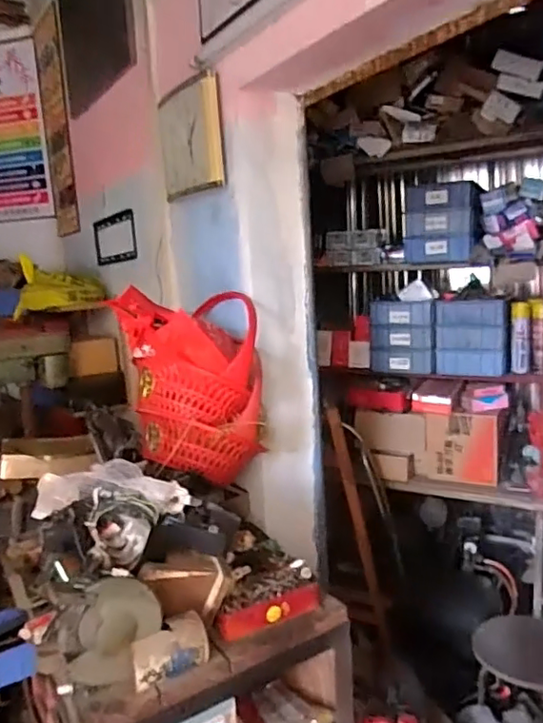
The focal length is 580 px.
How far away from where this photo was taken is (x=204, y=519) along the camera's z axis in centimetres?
131.0

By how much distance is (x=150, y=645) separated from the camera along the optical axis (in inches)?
43.42

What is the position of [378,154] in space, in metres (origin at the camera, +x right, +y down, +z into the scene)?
(0.407, -0.787, 2.207)

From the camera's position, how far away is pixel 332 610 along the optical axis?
1.374 m

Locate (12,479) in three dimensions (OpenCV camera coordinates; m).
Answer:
(-0.734, 0.336, 1.648)

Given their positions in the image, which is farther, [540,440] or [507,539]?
[507,539]

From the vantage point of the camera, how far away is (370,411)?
2.427 meters

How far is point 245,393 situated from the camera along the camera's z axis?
4.827ft

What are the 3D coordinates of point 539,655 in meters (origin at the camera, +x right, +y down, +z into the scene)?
(0.961, 1.057, 2.082)

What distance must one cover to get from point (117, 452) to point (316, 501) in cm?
61.9

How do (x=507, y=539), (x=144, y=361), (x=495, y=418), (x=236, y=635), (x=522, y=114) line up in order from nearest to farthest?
(x=236, y=635) → (x=144, y=361) → (x=522, y=114) → (x=495, y=418) → (x=507, y=539)

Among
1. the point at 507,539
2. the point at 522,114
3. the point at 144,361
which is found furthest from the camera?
the point at 507,539

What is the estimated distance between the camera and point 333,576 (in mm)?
2267

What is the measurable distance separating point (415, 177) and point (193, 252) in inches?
48.24

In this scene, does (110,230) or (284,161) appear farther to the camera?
(110,230)

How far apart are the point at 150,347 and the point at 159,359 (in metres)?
0.037

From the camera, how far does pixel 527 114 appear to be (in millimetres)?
1935

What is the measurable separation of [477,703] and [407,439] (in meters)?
0.934

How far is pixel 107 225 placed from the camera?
105.29 inches

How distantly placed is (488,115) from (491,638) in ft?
6.131

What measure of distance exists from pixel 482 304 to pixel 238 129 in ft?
3.577

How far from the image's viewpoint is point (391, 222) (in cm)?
272.1

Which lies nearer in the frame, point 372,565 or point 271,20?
point 271,20
